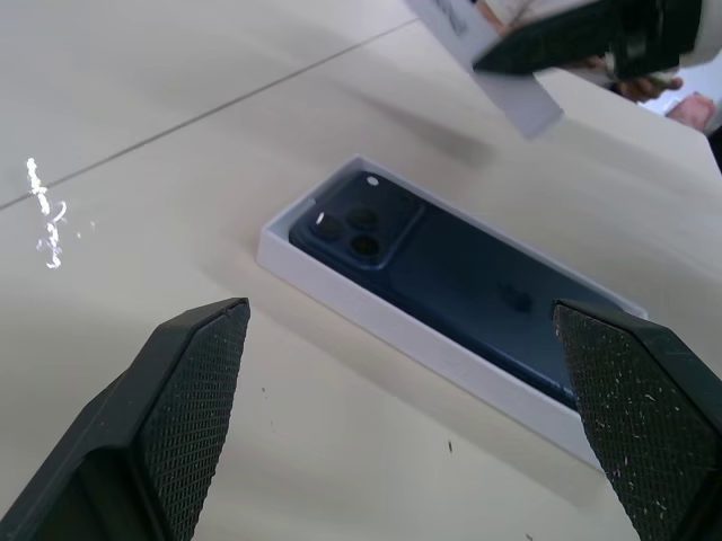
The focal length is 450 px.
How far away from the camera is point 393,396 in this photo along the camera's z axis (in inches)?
6.50

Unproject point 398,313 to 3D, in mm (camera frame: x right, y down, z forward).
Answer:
(14, 15, 170)

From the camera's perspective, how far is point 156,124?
0.777 ft

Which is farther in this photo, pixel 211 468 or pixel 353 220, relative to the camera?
pixel 353 220

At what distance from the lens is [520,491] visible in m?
0.153

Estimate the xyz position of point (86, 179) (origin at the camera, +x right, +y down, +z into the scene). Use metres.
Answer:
(-0.123, -0.042, 0.196)

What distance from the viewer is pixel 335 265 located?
180 mm

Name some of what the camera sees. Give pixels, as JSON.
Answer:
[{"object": "phone", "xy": [451, 272]}]

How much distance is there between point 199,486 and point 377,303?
0.107 meters

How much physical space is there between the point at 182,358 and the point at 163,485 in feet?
0.059

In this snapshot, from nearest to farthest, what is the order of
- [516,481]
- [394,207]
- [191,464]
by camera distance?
[191,464] < [516,481] < [394,207]

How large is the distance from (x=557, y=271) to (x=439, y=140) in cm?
14.4

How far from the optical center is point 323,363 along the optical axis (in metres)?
0.166

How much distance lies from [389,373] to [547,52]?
167 millimetres

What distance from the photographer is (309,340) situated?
0.171 meters

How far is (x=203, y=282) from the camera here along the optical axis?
17.6cm

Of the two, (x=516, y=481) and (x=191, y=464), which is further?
(x=516, y=481)

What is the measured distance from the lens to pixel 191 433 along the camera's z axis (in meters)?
0.070
